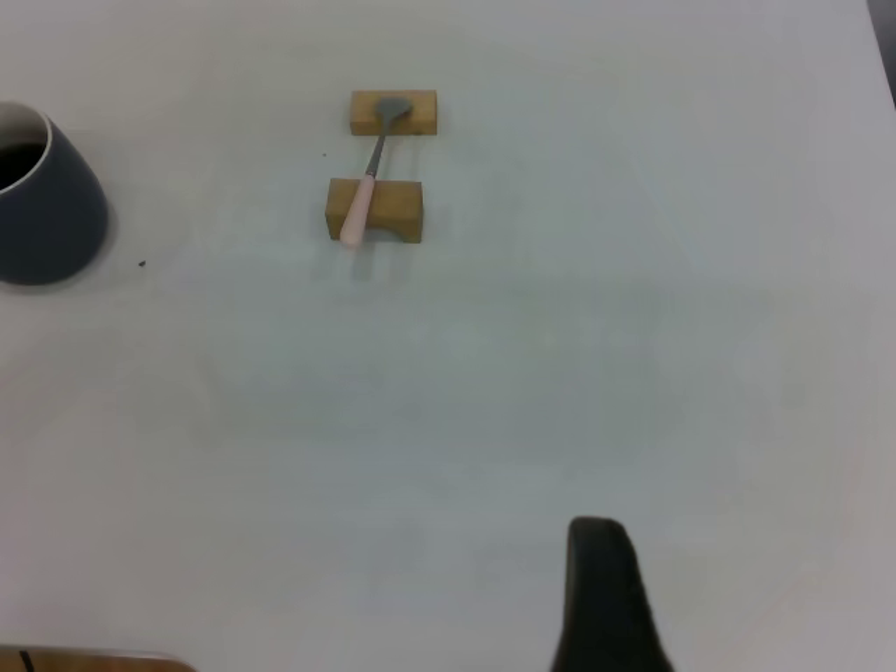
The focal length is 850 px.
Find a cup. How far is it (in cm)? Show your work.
Location: (51, 212)
Endpoints: (54, 122), (54, 282)
Size in the image = 282 - 122 = 160 px
Actual size ≈ 10.0 cm
Depth = focal length · actual size / size in the image = 850 · 10.0 / 160 = 53.1 cm
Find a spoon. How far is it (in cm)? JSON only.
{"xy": [364, 188], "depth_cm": 54.8}
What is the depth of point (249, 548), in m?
0.465
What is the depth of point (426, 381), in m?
0.514
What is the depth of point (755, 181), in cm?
58.9
